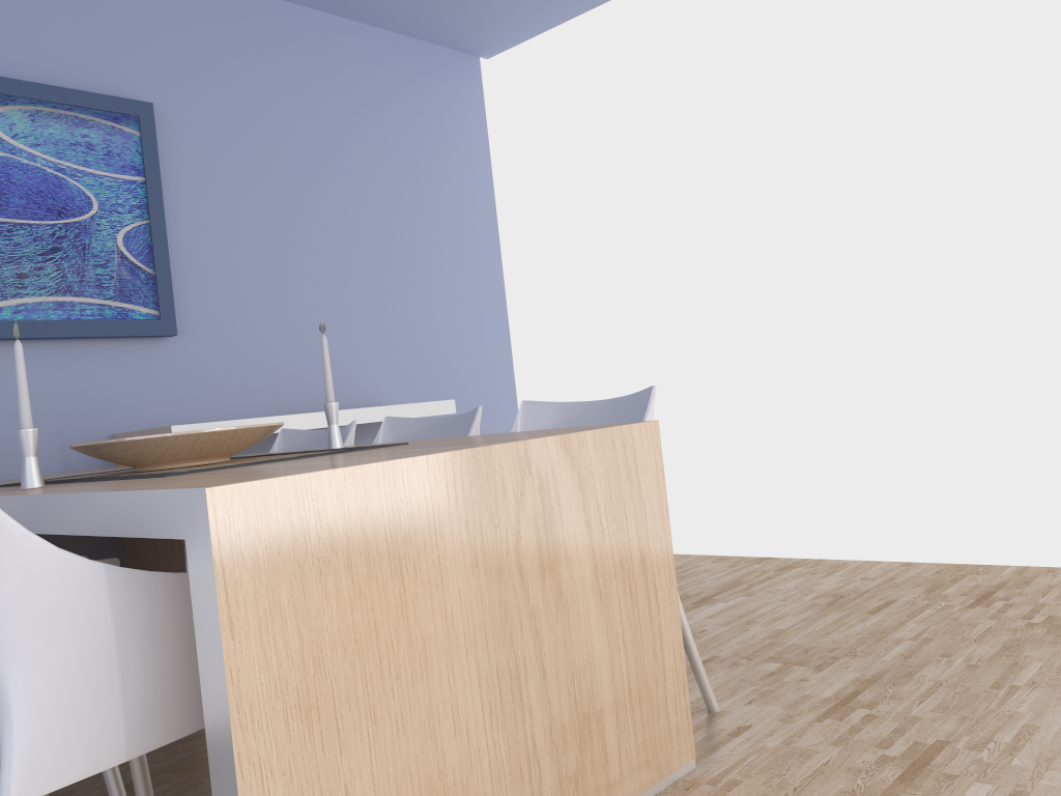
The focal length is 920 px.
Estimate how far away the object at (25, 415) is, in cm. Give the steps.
Endpoints: (18, 325), (27, 489)
Real size ≈ 34.2 cm
Size in pixels = √((27 - 18)² + (489 - 325)²) = 164 px
Distance from the camera = focal length × real size / size in pixels = 920 × 34.2 / 164 = 191.9 cm
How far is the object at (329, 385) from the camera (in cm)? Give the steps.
Endpoints: (322, 322), (336, 448)
Real size ≈ 34.2 cm
Size in pixels = √((336 - 322)² + (448 - 322)²) = 127 px
Distance from the camera = focal length × real size / size in pixels = 920 × 34.2 / 127 = 247.7 cm
